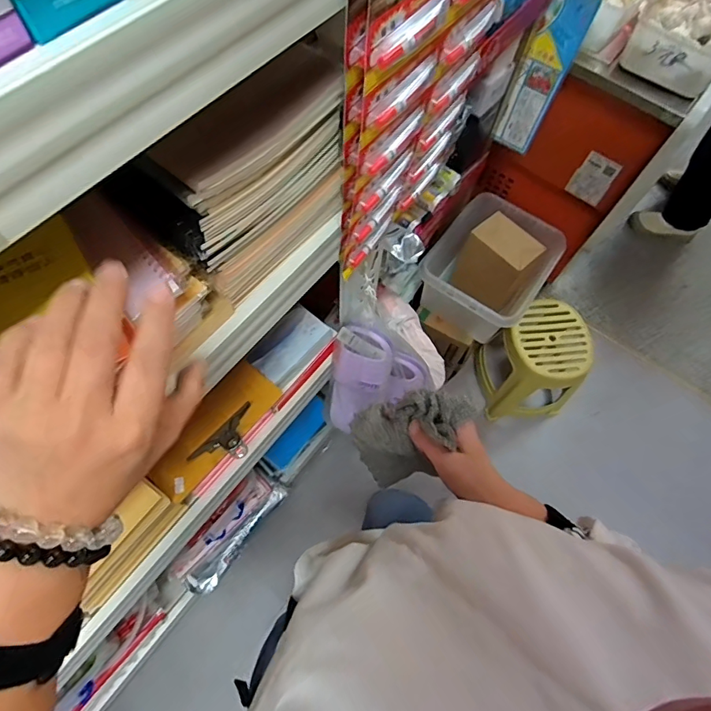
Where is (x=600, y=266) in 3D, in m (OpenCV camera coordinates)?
(1.046, -0.380, 1.926)

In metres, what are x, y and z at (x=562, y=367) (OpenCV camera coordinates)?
(0.598, 0.033, 1.307)

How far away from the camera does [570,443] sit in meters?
1.654

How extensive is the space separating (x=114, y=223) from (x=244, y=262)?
118 mm

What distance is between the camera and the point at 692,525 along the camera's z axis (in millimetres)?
1570

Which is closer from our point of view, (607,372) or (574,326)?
(574,326)

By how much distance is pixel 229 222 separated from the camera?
399 mm

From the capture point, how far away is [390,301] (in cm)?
110.0

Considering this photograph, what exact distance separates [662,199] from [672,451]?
44.40 inches

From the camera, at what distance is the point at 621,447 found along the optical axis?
5.387 ft

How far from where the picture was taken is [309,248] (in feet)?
1.783

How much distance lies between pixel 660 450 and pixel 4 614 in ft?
6.190

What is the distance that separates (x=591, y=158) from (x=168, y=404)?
1334 millimetres

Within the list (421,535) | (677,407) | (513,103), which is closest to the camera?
(421,535)

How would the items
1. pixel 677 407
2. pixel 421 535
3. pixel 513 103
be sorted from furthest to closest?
pixel 677 407, pixel 513 103, pixel 421 535

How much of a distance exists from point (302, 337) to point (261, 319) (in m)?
0.250

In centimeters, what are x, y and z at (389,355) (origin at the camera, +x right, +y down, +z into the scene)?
(6.2, 0.0, 82.3)

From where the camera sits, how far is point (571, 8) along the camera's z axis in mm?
830

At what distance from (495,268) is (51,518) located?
1.124 m

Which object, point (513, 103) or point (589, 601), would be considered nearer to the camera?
point (589, 601)

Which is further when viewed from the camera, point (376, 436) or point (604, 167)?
point (604, 167)

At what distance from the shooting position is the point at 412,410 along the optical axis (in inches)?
17.03

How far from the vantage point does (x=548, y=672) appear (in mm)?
205
